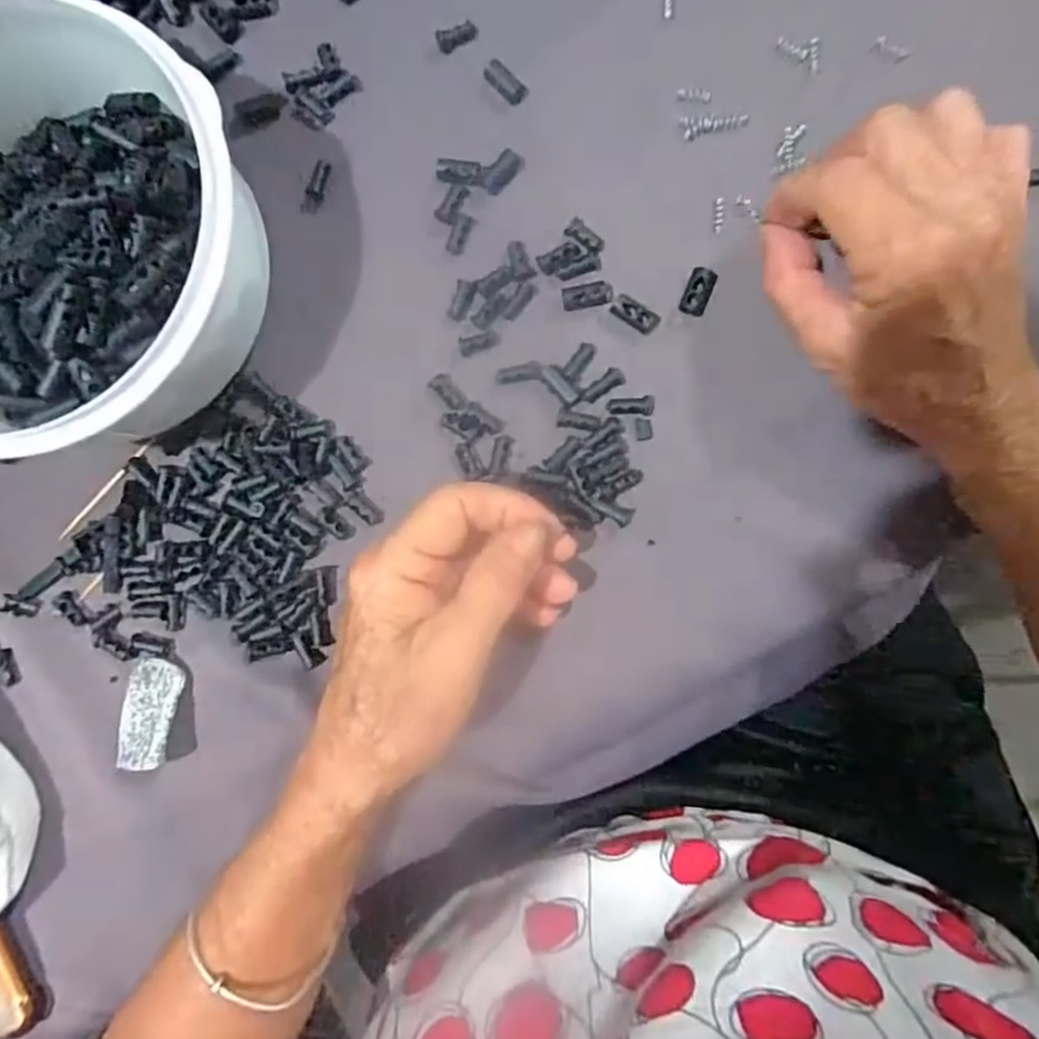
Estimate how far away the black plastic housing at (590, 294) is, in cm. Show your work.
Edges: (561, 301), (613, 290)
Real size ≈ 2.2 cm
Size in pixels = sqrt((613 - 561)^2 + (301 - 290)^2) = 53 px
Focal length ≈ 710 px
Depth = focal length * real size / size in pixels = 710 * 2.2 / 53 = 29.5 cm
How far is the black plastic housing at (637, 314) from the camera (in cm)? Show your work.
Edges: (612, 300), (655, 328)
Real size ≈ 2.1 cm
Size in pixels = sqrt((655 - 612)^2 + (328 - 300)^2) = 51 px
Depth = focal length * real size / size in pixels = 710 * 2.1 / 51 = 29.2 cm
